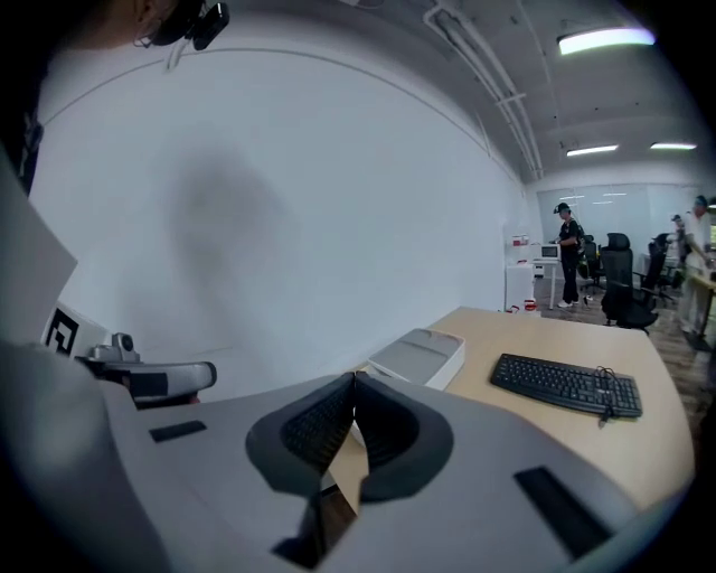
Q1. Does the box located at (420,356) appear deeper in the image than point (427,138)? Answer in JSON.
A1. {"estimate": false}

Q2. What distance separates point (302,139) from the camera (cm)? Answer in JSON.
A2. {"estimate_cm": 43.0}

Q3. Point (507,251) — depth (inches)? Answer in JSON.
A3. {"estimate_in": 54.6}

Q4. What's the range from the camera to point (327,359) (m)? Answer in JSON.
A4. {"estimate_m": 0.529}

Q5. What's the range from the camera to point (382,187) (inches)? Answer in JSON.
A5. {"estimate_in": 23.6}

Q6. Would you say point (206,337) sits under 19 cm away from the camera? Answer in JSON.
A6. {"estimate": false}

